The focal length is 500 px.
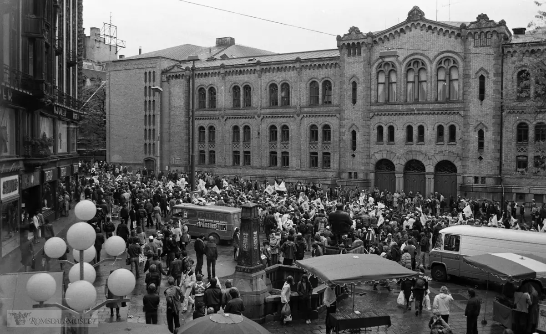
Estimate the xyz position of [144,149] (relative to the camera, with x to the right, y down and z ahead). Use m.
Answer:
(-14.04, -1.94, 54.78)

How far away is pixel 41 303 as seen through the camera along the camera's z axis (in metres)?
7.27

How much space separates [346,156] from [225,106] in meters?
14.3

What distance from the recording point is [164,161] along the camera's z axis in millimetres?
54188

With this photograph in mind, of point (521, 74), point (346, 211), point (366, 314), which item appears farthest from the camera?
point (521, 74)

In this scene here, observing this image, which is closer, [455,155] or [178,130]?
[455,155]

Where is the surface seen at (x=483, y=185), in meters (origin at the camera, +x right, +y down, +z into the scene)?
(15.72, 1.39, 37.47)

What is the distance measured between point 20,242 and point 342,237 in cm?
1242

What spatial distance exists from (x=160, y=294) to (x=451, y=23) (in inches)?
1343

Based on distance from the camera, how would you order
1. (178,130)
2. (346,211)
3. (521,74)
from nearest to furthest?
(346,211)
(521,74)
(178,130)

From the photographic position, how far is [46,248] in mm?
8328

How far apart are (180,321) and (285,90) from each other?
35353mm

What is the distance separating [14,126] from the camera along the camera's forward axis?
19.9 m

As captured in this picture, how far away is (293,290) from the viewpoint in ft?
53.4

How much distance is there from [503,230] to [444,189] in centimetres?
2174

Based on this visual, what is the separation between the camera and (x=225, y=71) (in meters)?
50.6

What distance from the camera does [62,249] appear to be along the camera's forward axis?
8.45 metres

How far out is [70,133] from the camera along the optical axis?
1359 inches

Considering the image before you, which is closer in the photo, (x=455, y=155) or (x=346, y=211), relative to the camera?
(x=346, y=211)

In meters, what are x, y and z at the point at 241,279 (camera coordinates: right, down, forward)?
(-0.90, 3.25, 14.54)

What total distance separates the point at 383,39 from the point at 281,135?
1280 cm

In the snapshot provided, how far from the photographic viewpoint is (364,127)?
42.6m
